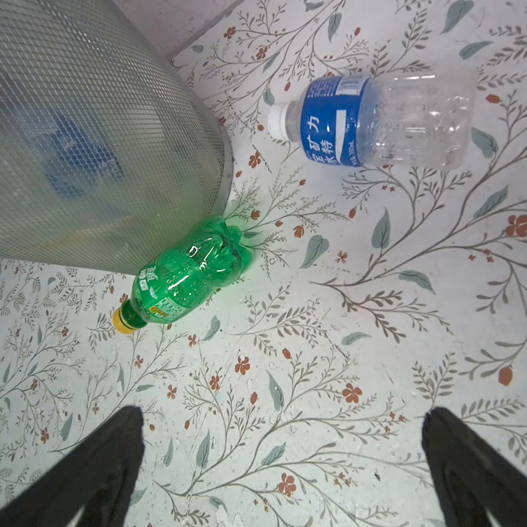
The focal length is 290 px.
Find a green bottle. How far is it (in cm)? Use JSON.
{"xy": [186, 273], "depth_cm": 26.4}
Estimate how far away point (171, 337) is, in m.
0.331
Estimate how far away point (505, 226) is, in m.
0.208
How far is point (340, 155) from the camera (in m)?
0.236
